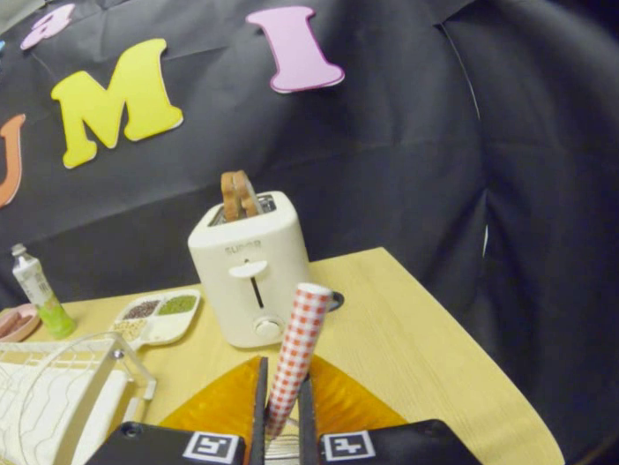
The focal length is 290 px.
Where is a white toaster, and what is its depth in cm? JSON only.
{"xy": [247, 251], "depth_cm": 25.9}
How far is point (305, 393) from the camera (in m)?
0.100
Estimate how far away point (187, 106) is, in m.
0.496
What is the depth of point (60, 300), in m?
0.619
